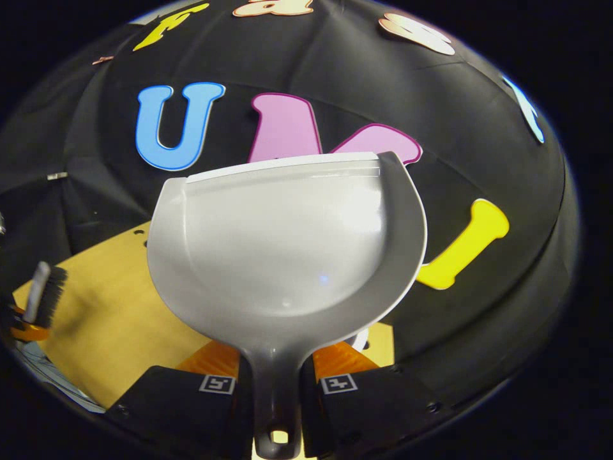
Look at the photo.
Is the desktop at (119, 319) nearer to the point the photo was taken from than the spot at pixel (235, 266)?
No

Work out how far the grey dustpan at (285, 243) is from the camera's viewpoint. In inches, please. Roughly is fine.
6

Depth-wise, the spot at pixel (398, 268) or the spot at pixel (397, 175): which comes first?
spot at pixel (398, 268)

Given 8 in, is the spot at pixel (125, 257) nearer the camera than that?
No

how far away is the spot at pixel (409, 324) from the camera in this shot
In inches, please. Roughly is fine.
23

The spot at pixel (105, 250) is how far from the camera? In inches, please. Roughly is fine.
17

